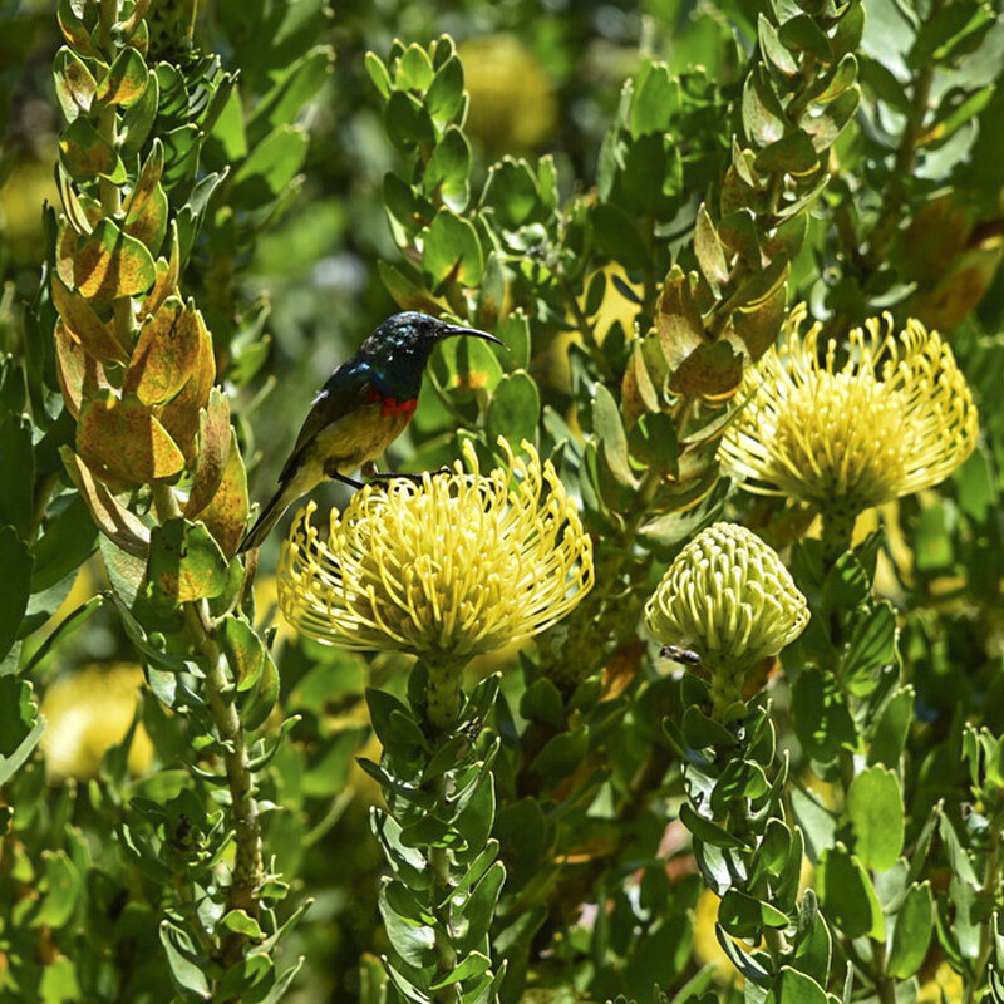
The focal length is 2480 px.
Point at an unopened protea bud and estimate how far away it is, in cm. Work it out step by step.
Location: (726, 606)
Opposite edges: (723, 714), (731, 523)
Size in pixels = sqrt((731 - 723)^2 + (714 - 523)^2) = 191 px
True size ≈ 5.9 cm
Depth = focal length * true size / size in pixels = 2480 * 5.9 / 191 = 76.6 cm
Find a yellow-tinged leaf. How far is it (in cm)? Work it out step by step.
Location: (191, 397)
Opposite edges: (186, 461), (201, 315)
Size in pixels = sqrt((201 - 186)^2 + (461 - 315)^2) = 147 px
True size ≈ 4.4 cm
Depth = focal length * true size / size in pixels = 2480 * 4.4 / 147 = 74.2 cm
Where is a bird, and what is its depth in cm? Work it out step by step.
Location: (360, 411)
Opposite edges: (240, 551), (438, 320)
Size in pixels = sqrt((438 - 240)^2 + (551 - 320)^2) = 304 px
True size ≈ 10.7 cm
Depth = focal length * true size / size in pixels = 2480 * 10.7 / 304 = 87.3 cm
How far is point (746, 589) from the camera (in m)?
0.76
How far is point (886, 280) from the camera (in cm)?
98.5
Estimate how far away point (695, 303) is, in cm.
81.5
